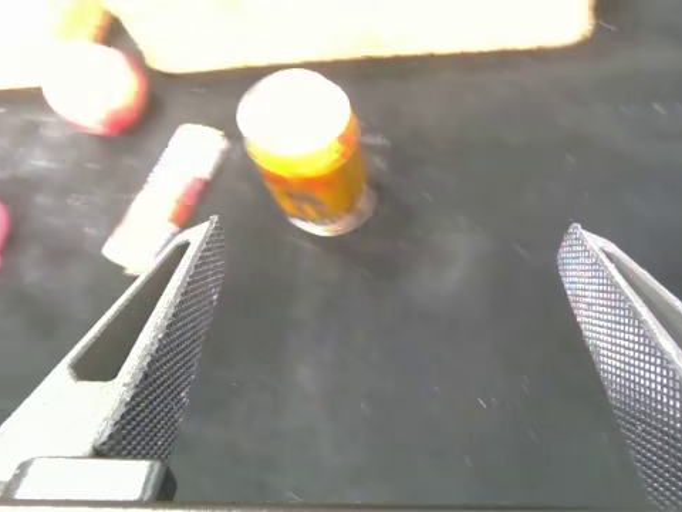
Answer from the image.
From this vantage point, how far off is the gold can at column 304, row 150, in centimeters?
~26.0 cm
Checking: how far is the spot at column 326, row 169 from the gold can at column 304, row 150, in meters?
~0.020 m
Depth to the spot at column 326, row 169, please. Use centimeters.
~27.4 cm
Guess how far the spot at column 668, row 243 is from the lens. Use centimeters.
~27.6 cm
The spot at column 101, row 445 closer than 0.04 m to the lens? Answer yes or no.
No
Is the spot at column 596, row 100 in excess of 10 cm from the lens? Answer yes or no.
Yes
